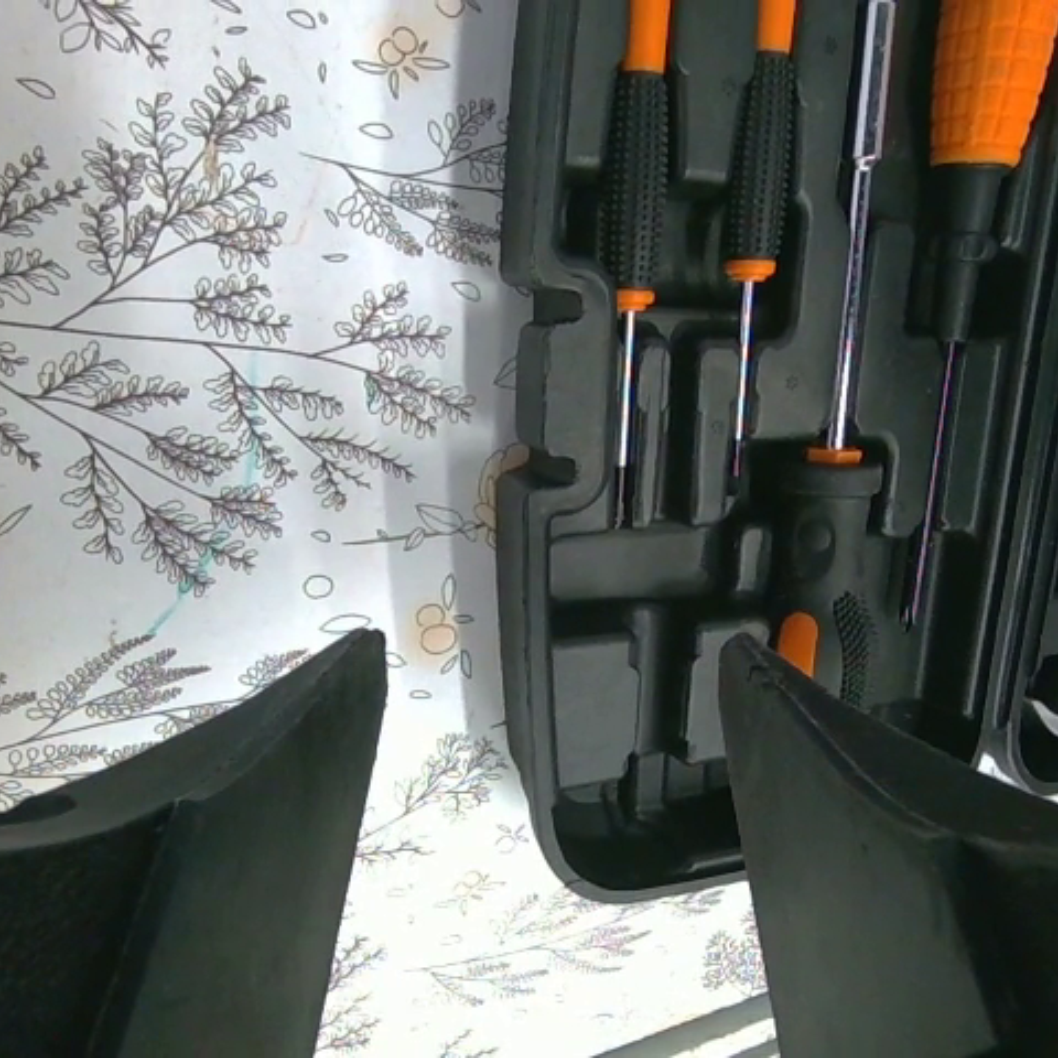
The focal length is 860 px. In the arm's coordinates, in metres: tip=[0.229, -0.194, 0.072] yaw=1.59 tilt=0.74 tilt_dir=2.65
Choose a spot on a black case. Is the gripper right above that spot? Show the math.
Black case: at (620, 618)
Where the gripper would land: (442, 557)
Offset right in the image: about 0.038 m
Offset up in the image: about -0.015 m
Image right, in the arm's axes = (cos(yaw), sin(yaw)) = (cos(1.59), sin(1.59)) = (-0.019, 1.000)
Image up, in the arm's axes = (-sin(yaw), cos(yaw)) = (-1.000, -0.019)
Move = offset right * image right + offset up * image up = 0.038 * (-0.019, 1.000) + (-0.015) * (-1.000, -0.019) = (0.014, 0.038) m
Target = tip + move = (0.229, -0.194) + (0.014, 0.038) = (0.243, -0.156) m
Length of the move = sqrt(0.014^2 + 0.038^2) = 0.040 m
Lined up (within 0.02 m)? 0.040 >= 0.02, so no
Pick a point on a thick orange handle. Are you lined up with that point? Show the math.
Thick orange handle: at (992, 42)
Where the gripper would land: (442, 557)
Offset right in the image: about 0.123 m
Offset up in the image: about 0.118 m
Image right, in the arm's axes = (cos(yaw), sin(yaw)) = (cos(1.59), sin(1.59)) = (-0.019, 1.000)
Image up, in the arm's axes = (-sin(yaw), cos(yaw)) = (-1.000, -0.019)
Move = offset right * image right + offset up * image up = 0.123 * (-0.019, 1.000) + 0.118 * (-1.000, -0.019) = (-0.120, 0.121) m
Target = tip + move = (0.229, -0.194) + (-0.120, 0.121) = (0.109, -0.073) m
Length of the move = sqrt((-0.120)^2 + 0.121^2) = 0.170 m
Lined up (within 0.02 m)? 0.170 >= 0.02, so no
